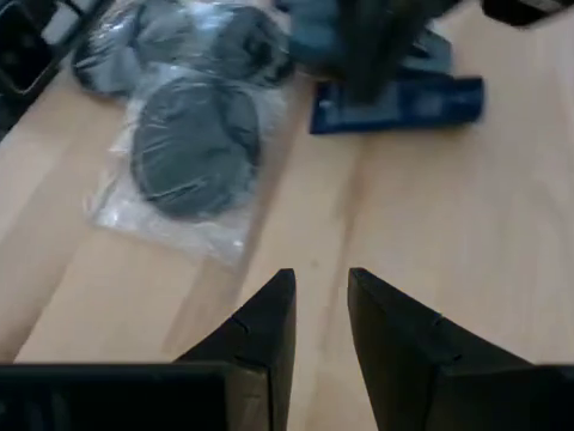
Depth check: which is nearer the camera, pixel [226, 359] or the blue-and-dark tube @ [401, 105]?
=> Pixel [226, 359]
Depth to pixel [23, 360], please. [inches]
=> 7 in
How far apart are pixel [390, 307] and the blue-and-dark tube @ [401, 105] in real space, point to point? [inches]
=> 7 in
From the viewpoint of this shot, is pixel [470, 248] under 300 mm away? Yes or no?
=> Yes
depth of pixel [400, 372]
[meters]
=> 0.07 m
